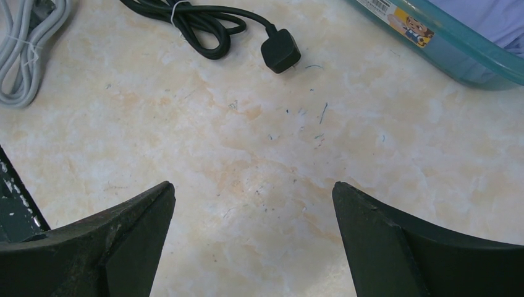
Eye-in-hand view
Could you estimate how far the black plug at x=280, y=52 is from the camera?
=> Roughly 26.7 cm.
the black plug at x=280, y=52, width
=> I'd say 3.6 cm.
